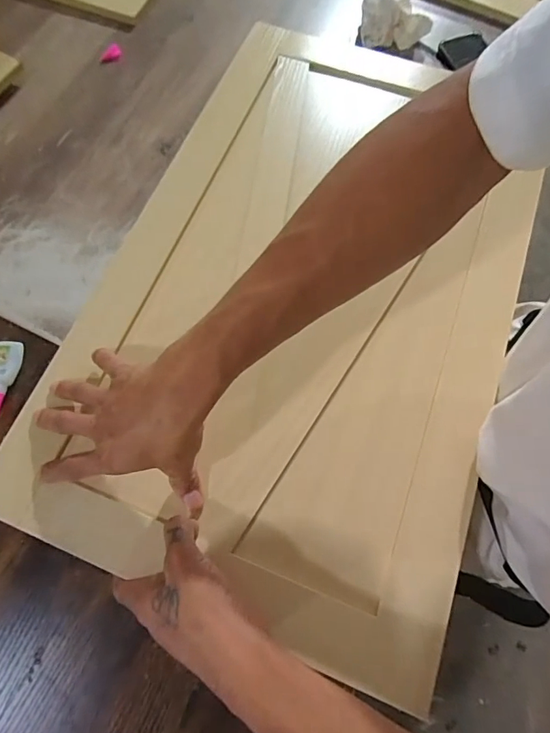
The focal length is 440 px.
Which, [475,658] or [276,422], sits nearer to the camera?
[276,422]

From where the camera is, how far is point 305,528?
36.5 cm

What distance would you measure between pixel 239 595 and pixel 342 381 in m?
0.19

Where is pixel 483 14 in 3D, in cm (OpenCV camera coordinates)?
(35.6, -60.7, 77.3)

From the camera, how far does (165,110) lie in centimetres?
67.8

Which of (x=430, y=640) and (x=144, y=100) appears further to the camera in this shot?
(x=144, y=100)

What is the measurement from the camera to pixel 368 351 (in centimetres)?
40.8

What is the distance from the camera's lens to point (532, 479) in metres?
0.29

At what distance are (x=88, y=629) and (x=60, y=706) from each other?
0.217 ft

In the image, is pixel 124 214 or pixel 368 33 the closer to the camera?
pixel 124 214

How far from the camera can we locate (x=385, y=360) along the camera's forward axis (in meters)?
0.41

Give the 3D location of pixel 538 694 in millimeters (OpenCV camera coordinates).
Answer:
(663, 831, 1177)

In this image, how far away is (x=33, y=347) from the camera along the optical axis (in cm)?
53.5

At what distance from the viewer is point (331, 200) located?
0.841ft

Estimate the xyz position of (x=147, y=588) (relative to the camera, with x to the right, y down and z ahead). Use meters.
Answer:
(-0.092, 0.158, 0.312)

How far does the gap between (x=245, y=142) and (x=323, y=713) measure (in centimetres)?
50.7

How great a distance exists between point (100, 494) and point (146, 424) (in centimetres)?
12.5

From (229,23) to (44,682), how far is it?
3.248 feet

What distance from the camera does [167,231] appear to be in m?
0.44

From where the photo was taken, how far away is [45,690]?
1.363 feet

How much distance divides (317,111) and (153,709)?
65.3cm

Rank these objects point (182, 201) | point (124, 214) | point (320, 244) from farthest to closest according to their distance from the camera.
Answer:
point (124, 214), point (182, 201), point (320, 244)

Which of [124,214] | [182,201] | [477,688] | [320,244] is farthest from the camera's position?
[477,688]
